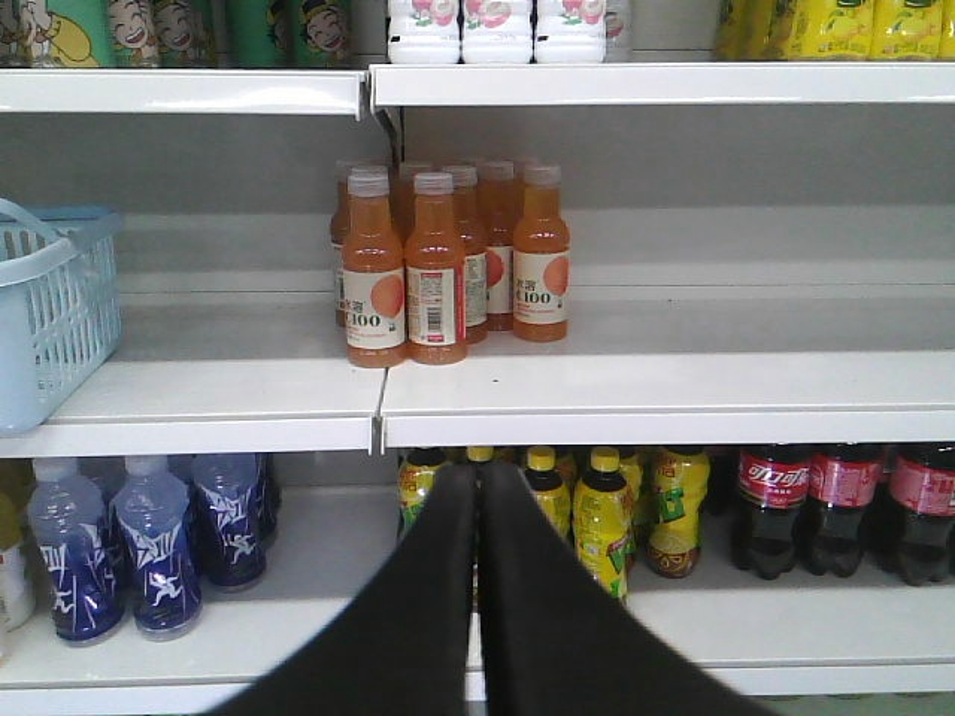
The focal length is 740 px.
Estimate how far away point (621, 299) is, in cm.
100.9
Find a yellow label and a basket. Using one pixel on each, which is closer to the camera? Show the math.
Yellow label: at (602, 513), depth ≈ 79.5 cm
Basket: at (57, 264), depth ≈ 63.6 cm
Compare the depths: 63.6 < 79.5
Answer: basket
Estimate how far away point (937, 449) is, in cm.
85.9
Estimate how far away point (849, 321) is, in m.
0.919
